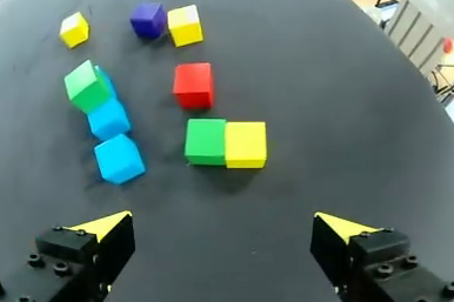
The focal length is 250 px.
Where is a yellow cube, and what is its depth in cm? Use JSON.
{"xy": [246, 145], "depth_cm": 18.6}
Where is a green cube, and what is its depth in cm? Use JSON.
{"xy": [204, 147], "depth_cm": 18.8}
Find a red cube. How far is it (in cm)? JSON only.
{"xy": [193, 79], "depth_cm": 21.2}
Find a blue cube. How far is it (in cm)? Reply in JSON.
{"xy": [118, 155], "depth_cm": 19.0}
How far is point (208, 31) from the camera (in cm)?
27.3
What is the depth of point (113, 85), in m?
0.254
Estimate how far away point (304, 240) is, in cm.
18.0
